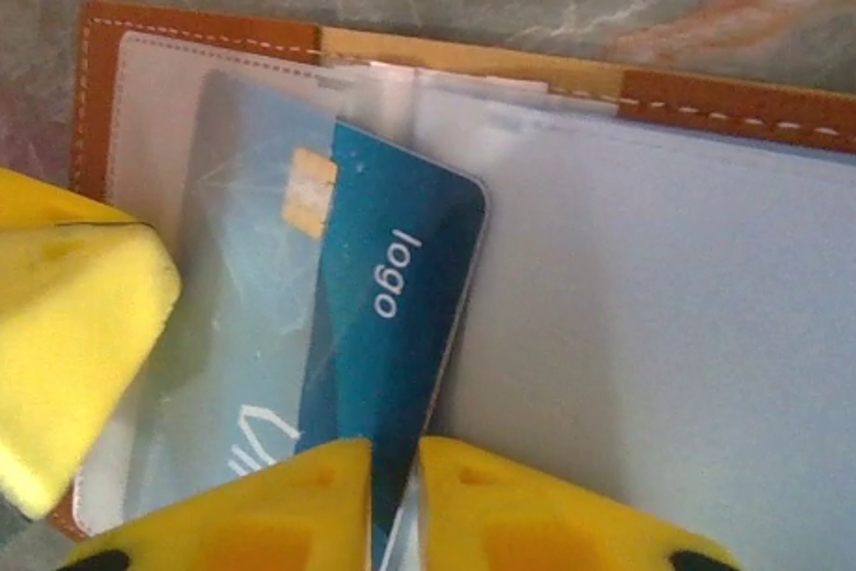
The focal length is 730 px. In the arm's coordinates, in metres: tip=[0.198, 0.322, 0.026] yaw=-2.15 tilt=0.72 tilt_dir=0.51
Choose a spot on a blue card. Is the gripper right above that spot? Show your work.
Blue card: pixel (332, 243)
Where the gripper would land: (412, 464)
Error right in the picture: about -0.014 m
Error up in the picture: about 0.028 m
Picture right, in the arm's axes = (cos(yaw), sin(yaw)) = (cos(-2.15), sin(-2.15)) = (-0.547, -0.837)
Picture up, in the arm's axes = (-sin(yaw), cos(yaw)) = (0.837, -0.547)
Move = error right * picture right + error up * picture up = -0.014 * (-0.547, -0.837) + 0.028 * (0.837, -0.547) = (0.031, -0.004) m
Goal = tip + move = (0.198, 0.322) + (0.031, -0.004) = (0.229, 0.318) m
Length of the move = sqrt(0.031^2 + (-0.004)^2) = 0.031 m
Lined up (within 0.02 m)? 0.031 >= 0.02, so no
